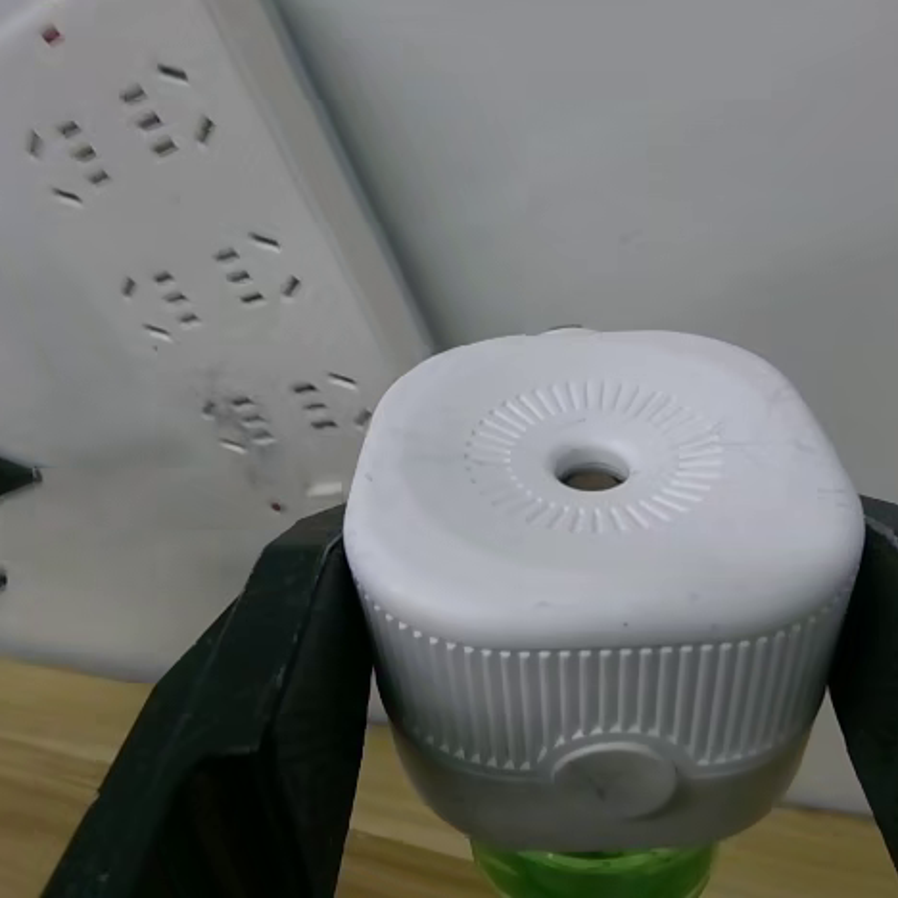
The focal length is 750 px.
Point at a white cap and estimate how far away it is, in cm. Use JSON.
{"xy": [605, 659], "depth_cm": 6.7}
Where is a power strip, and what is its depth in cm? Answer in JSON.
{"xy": [144, 102], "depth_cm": 17.7}
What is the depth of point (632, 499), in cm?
8.1
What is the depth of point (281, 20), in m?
0.180
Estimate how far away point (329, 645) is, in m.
0.072
